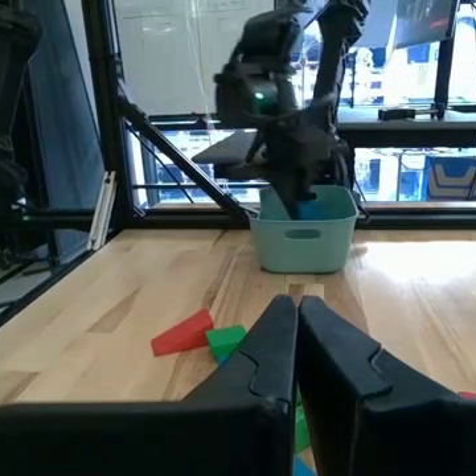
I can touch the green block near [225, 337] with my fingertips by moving 42 millimeters to the left, 175 millimeters down and 254 millimeters forward.
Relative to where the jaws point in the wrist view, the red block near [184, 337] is 185 millimeters down.
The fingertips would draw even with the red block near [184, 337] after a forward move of 269 millimeters.
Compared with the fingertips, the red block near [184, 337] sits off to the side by 84 millimeters to the left.
